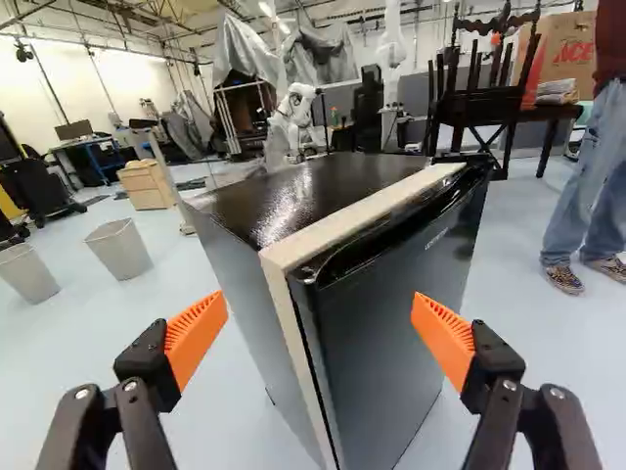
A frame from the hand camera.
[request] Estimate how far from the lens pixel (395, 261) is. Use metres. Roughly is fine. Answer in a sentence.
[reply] In camera coordinates, pixel (395, 261) has a depth of 0.3 m.
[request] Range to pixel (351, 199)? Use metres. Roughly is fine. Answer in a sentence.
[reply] Relative to the camera, pixel (351, 199) sits at a depth of 0.3 m.
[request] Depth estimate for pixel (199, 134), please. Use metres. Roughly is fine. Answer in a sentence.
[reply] The depth of pixel (199, 134) is 7.1 m.
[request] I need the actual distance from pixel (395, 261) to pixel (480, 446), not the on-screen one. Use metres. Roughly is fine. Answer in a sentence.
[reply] The Euclidean distance from pixel (395, 261) to pixel (480, 446) measures 0.2 m.
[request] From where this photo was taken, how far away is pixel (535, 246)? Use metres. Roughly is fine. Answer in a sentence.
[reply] Pixel (535, 246) is at a depth of 1.5 m.
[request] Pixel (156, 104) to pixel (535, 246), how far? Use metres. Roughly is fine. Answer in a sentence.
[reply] The straight-line distance between pixel (156, 104) and pixel (535, 246) is 9.4 m.
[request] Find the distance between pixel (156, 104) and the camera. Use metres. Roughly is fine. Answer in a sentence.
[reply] The estimated depth of pixel (156, 104) from the camera is 6.9 m.
